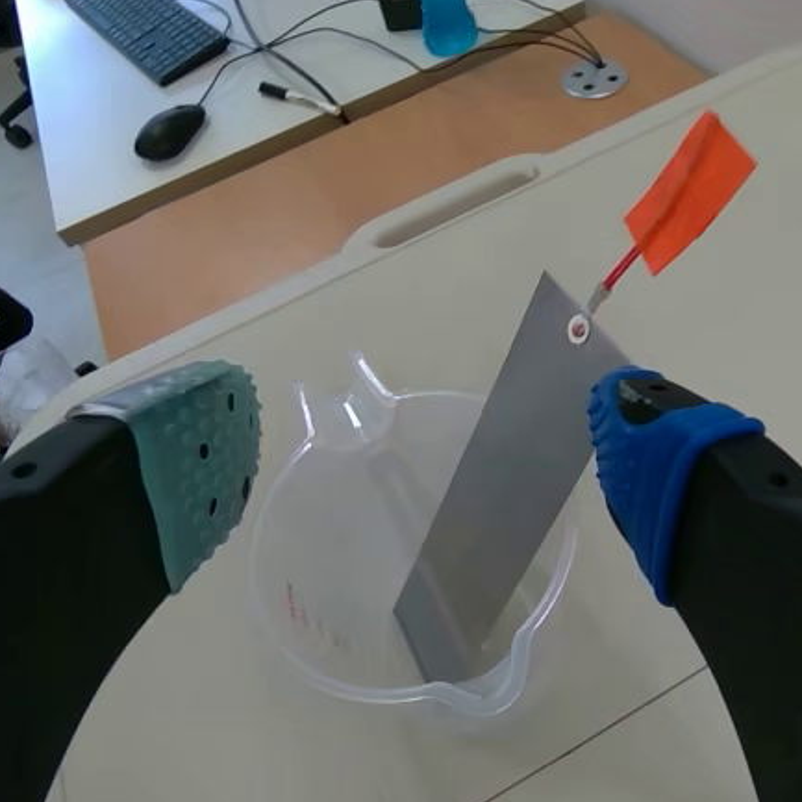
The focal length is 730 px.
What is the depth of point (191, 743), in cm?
26.5
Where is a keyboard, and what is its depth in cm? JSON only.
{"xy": [158, 36], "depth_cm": 102.6}
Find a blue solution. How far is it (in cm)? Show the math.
Position in the image: (451, 28)
Endpoints: (423, 22), (467, 7)
Apparent span = √((467 − 423)² + (22 − 7)²) = 46 px
Actual span ≈ 5.7 cm
Distance from the camera = focal length × actual span ÷ apparent span = 730 × 5.7 ÷ 46 = 90.5 cm
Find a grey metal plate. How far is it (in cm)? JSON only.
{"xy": [454, 615], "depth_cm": 23.9}
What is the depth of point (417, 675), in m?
0.27
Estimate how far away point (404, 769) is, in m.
0.25
